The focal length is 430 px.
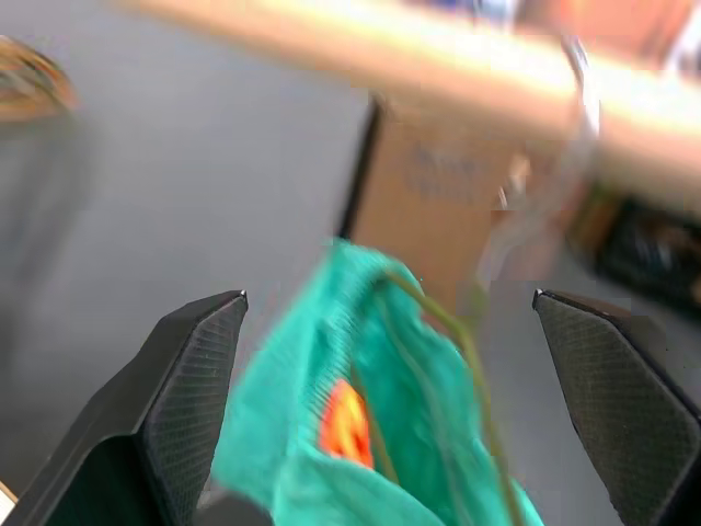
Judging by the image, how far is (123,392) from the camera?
6.5 cm

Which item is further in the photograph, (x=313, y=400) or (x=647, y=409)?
(x=313, y=400)

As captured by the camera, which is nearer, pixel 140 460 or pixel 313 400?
pixel 140 460

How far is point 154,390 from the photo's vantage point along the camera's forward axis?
0.065 meters

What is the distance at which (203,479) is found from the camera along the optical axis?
79mm

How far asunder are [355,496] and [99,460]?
116 mm

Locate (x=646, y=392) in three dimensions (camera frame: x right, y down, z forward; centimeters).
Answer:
(4.8, 2.1, 6.8)

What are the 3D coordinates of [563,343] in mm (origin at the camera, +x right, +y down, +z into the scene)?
(49, 18, 97)

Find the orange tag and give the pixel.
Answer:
(345, 422)

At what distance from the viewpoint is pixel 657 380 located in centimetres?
6.6

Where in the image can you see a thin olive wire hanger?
(460, 341)

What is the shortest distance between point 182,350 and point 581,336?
0.078 m

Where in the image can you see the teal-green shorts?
(385, 438)

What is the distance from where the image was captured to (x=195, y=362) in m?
0.076

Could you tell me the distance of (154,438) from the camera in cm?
6.2

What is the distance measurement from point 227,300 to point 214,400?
0.075ft

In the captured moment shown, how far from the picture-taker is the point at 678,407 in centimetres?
6.2

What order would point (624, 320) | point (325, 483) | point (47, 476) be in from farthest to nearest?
point (325, 483)
point (624, 320)
point (47, 476)

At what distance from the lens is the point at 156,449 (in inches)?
2.46
